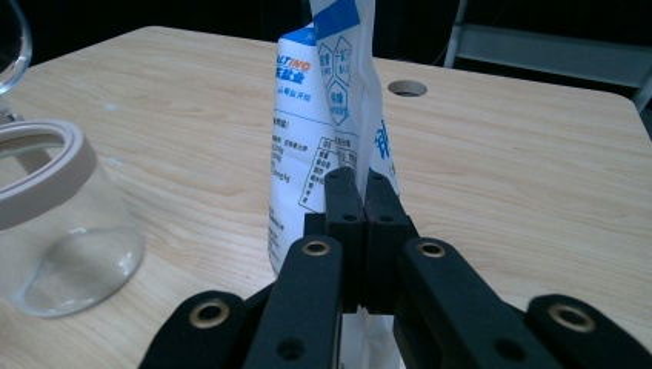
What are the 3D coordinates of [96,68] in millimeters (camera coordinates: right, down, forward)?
(-346, -175, 500)

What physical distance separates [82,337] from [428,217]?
0.778 ft

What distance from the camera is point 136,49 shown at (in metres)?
0.557

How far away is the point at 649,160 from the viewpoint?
0.302 m

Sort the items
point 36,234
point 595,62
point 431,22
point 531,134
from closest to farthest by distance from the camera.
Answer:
point 36,234
point 531,134
point 595,62
point 431,22

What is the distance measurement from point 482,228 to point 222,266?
0.189m

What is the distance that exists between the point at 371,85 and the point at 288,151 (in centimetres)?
6.0

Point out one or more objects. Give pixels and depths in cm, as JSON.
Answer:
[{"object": "thin bag", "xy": [323, 139], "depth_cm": 13.1}]

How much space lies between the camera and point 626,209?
10.10 inches

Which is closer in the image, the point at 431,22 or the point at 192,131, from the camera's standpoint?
the point at 192,131

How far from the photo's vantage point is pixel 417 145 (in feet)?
1.080

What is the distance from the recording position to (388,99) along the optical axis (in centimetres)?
40.2

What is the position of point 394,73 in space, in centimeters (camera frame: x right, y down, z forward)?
(9.5, -15.3, 46.0)

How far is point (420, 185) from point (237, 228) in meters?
0.154

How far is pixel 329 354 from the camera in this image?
0.047m

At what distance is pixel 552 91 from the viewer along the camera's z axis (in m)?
0.407

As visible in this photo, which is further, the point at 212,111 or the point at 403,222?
the point at 212,111

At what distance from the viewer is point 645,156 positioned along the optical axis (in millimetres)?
307
